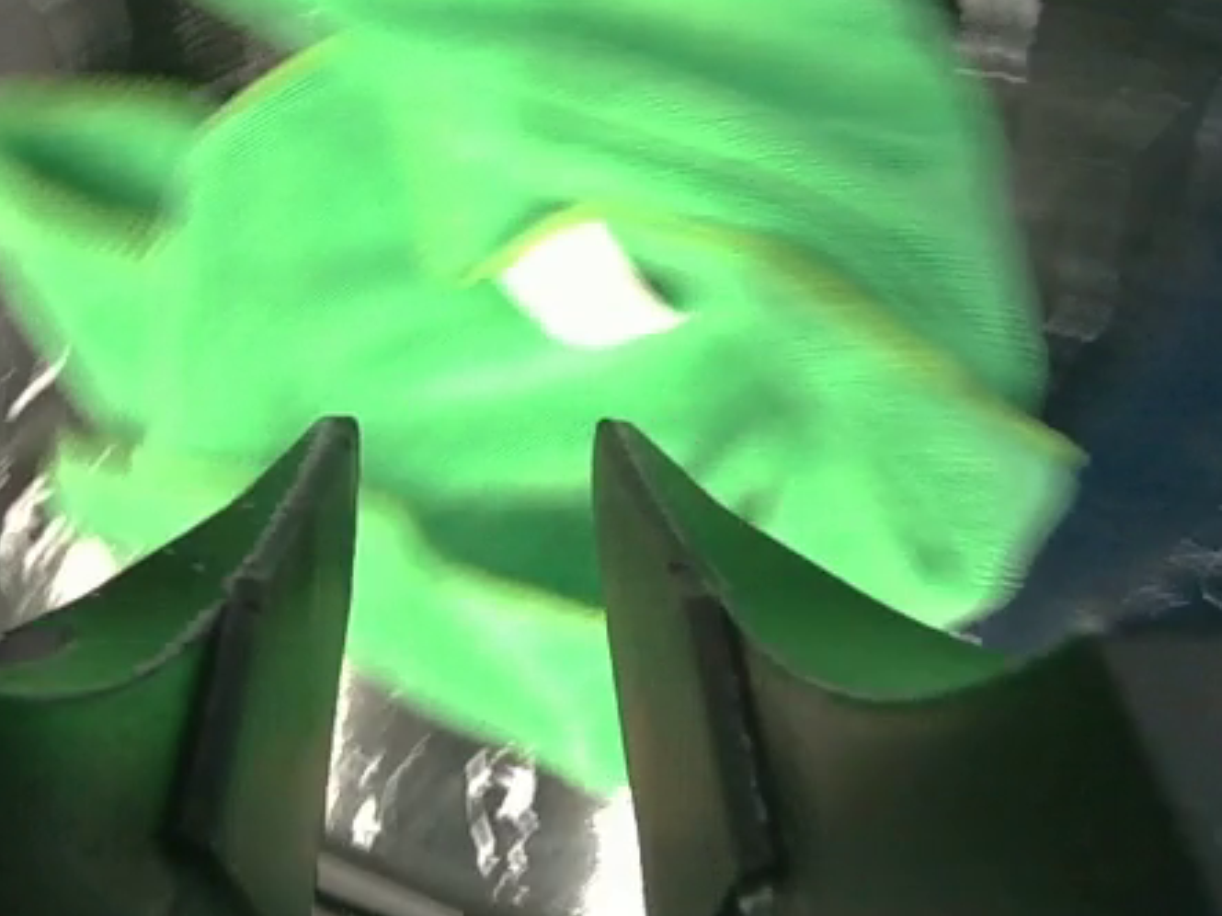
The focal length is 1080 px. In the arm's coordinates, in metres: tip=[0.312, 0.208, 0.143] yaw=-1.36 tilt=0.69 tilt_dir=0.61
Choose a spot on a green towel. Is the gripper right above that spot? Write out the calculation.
Green towel: at (624, 139)
Spot straight below the gripper: (627, 271)
Error right in the picture ≈ -0.001 m
Error up in the picture ≈ 0.031 m
Picture right, in the arm's axes = (cos(yaw), sin(yaw)) = (cos(-1.36), sin(-1.36)) = (0.209, -0.978)
Picture up, in the arm's axes = (-sin(yaw), cos(yaw)) = (0.978, 0.209)
Move = error right · picture right + error up · picture up = -0.001 · (0.209, -0.978) + 0.031 · (0.978, 0.209) = (0.030, 0.007) m
New position = tip + move = (0.312, 0.208) + (0.030, 0.007) = (0.342, 0.215) m
Length of the move = √(0.030² + 0.007²) = 0.031 m
Lined up (within 0.02 m)? 0.031 ≥ 0.02, so no
